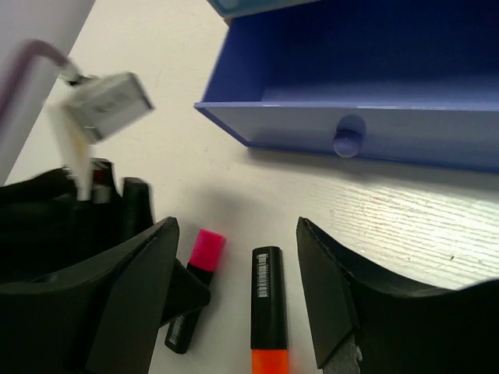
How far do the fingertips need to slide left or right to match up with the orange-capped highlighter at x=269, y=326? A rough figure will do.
20 millimeters to the right.
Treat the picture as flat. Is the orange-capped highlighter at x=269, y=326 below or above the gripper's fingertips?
Below.
